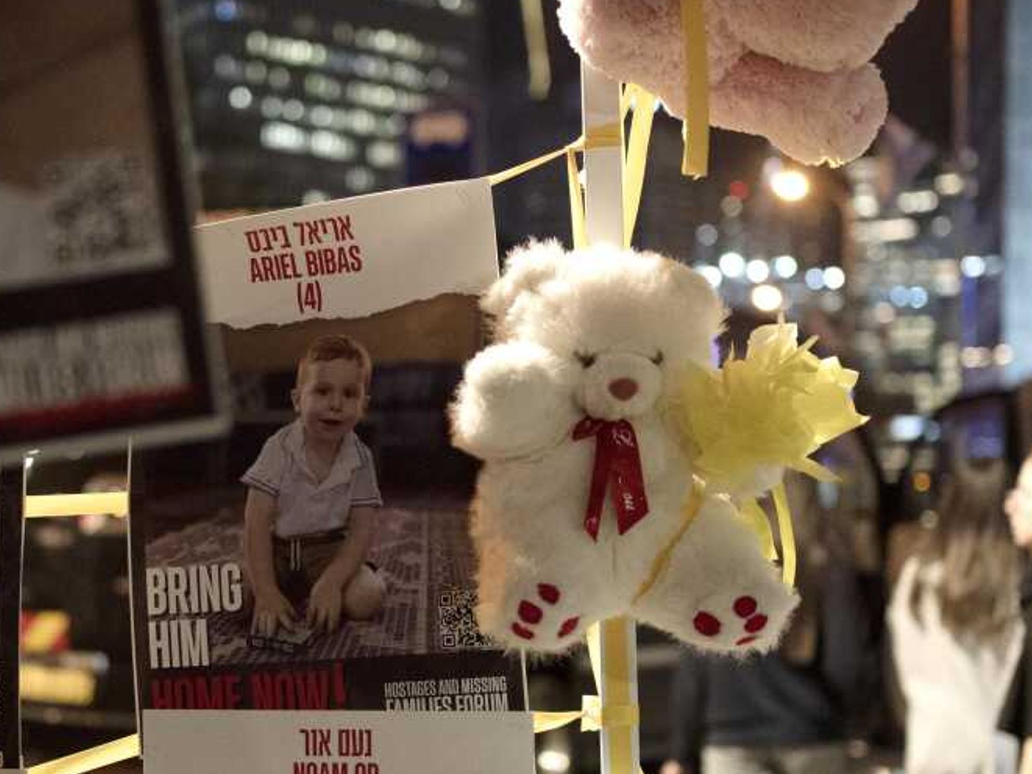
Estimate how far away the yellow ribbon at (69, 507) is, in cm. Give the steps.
Endpoints: (24, 506), (128, 504)
Real size ≈ 15.7 cm
Size in pixels = √((128 − 24)² + (506 − 504)²) = 104 px
Focal length ≈ 2130 px
Depth = focal length × real size ÷ size in pixels = 2130 × 15.7 ÷ 104 = 321.5 cm
